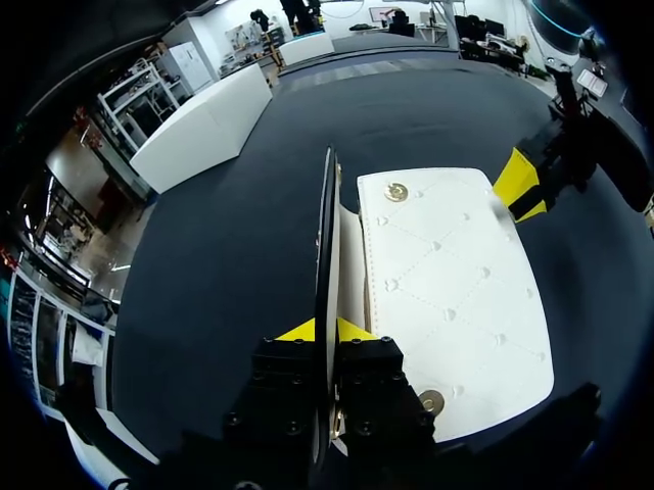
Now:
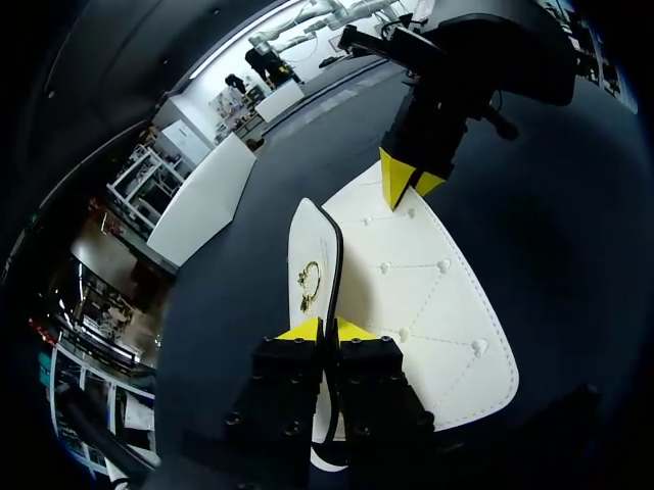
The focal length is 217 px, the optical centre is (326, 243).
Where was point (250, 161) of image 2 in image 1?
[266, 99]
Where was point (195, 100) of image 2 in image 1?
[212, 26]
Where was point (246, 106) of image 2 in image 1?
[262, 44]
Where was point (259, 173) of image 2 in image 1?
[274, 113]
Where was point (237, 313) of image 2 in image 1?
[239, 269]
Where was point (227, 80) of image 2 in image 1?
[253, 14]
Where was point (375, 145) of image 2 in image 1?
[424, 132]
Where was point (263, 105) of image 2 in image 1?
[286, 47]
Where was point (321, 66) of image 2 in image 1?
[352, 29]
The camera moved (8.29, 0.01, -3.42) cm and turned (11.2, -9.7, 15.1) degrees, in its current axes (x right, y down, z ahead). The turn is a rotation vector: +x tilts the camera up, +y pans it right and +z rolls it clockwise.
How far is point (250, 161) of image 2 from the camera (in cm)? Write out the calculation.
In image 1: (266, 99)
Lens distortion: too large to triangulate
Depth ≈ 72.1 cm
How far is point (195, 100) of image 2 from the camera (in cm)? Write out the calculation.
In image 1: (212, 26)
Lens distortion: too large to triangulate
Depth ≈ 403.8 cm
